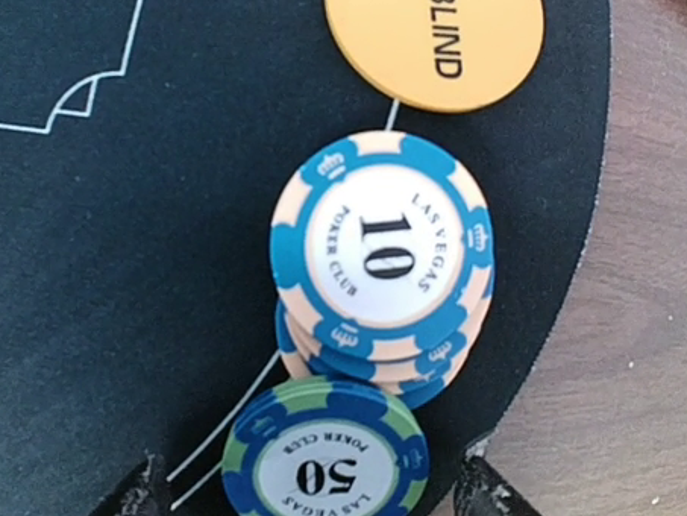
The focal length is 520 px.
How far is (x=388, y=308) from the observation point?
88mm

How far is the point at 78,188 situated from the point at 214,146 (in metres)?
0.029

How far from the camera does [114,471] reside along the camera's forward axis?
0.318 ft

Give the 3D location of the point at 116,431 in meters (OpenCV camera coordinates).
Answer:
(-0.047, 0.037, 0.097)

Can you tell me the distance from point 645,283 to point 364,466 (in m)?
0.082

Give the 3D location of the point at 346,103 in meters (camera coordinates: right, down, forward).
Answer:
(0.001, -0.030, 0.099)

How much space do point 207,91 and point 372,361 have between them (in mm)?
60

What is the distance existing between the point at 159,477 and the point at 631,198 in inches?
4.79

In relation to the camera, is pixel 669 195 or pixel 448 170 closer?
pixel 448 170

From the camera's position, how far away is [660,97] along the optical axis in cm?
11.3

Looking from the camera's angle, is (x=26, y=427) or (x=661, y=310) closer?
(x=26, y=427)

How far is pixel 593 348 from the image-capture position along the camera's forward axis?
0.372 feet

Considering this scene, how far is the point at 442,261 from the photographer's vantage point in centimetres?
8.9

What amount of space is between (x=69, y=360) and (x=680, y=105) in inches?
6.30

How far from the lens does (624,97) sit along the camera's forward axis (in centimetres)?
11.1

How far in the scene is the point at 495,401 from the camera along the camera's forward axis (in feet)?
0.351

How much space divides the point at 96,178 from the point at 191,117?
2.3 cm

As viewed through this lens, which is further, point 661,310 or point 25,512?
point 661,310

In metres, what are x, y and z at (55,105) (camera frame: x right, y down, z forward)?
(-0.059, -0.030, 0.090)

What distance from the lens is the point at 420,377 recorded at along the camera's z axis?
3.82 inches

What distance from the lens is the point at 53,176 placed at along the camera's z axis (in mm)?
91
